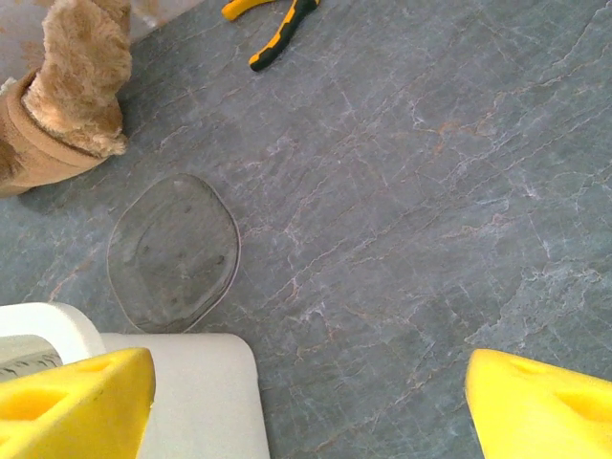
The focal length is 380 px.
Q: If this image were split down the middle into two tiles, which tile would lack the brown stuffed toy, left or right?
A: Right
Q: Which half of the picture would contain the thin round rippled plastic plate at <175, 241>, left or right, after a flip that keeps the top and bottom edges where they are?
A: Right
